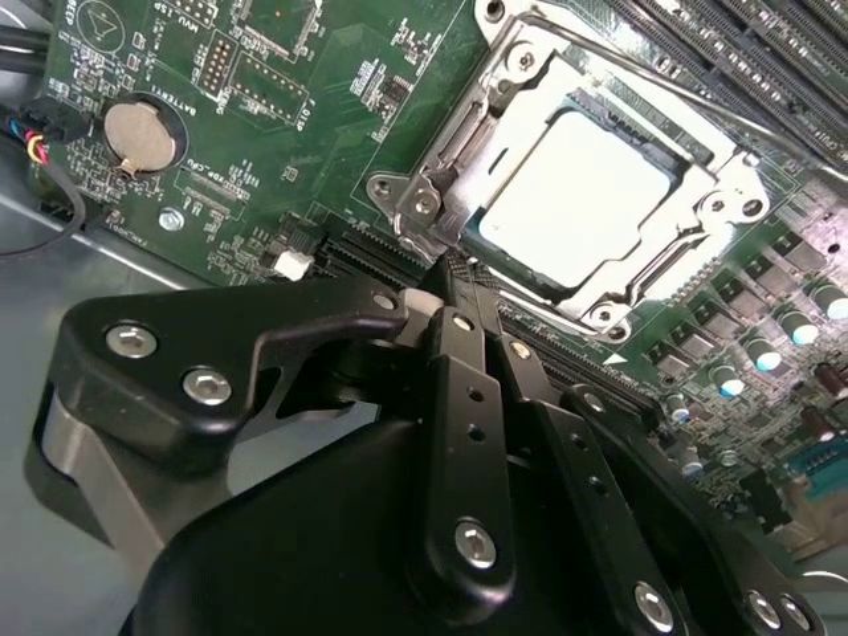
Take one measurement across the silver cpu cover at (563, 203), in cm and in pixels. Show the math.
Real size ≈ 7.3 cm
Opposite edges: (506, 296), (640, 78)
Size in pixels = √((640 − 506)² + (296 − 78)²) = 256 px
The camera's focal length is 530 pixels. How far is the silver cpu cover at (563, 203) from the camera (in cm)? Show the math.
Distance from the camera = focal length × real size ÷ size in pixels = 530 × 7.3 ÷ 256 = 15.1 cm
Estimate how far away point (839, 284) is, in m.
0.166
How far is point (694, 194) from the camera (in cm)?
14.6
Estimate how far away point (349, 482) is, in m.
0.071
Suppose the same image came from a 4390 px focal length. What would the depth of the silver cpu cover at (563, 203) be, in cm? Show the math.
Distance from the camera = focal length × real size ÷ size in pixels = 4390 × 7.3 ÷ 256 = 125.2 cm
